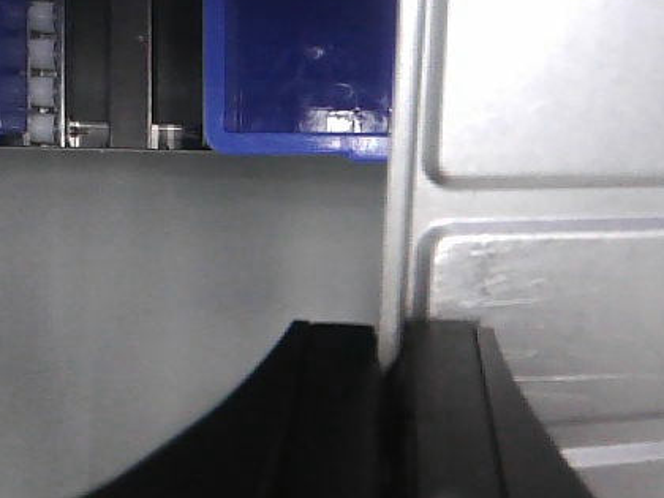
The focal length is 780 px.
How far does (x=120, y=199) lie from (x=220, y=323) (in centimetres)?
18.6

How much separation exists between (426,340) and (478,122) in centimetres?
3.7

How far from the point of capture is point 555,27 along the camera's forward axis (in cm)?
12.3

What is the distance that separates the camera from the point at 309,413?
0.094m

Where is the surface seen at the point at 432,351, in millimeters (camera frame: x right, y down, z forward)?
(14, 14, 110)

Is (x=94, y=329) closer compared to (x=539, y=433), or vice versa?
(x=539, y=433)

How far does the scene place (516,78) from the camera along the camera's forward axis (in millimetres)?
124

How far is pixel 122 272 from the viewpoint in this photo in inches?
37.04

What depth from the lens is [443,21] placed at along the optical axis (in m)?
0.120

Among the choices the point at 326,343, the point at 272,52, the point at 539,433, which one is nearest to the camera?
the point at 539,433

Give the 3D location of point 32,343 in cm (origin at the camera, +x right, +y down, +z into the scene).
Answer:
(-34.9, 11.0, 94.7)

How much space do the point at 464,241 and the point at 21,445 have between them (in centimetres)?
93.7

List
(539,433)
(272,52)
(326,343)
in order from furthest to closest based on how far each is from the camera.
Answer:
(272,52) > (326,343) > (539,433)

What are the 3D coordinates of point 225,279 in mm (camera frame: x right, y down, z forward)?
(-127, 35, 942)

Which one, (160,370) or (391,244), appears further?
(160,370)

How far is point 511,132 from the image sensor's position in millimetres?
125

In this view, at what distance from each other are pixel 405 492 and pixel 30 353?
0.941 meters

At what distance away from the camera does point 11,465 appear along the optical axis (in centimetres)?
95.1

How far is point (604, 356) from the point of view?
0.457 ft

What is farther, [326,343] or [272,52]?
[272,52]

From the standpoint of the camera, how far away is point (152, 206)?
92.6 centimetres

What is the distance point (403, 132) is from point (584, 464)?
7.1 cm

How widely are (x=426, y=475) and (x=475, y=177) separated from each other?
2.29 inches
